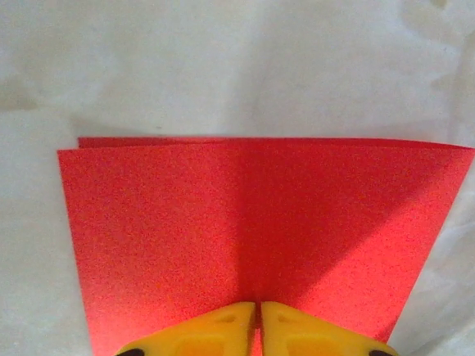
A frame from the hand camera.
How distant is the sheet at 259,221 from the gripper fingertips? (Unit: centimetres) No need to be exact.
3
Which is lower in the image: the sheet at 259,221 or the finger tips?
the finger tips
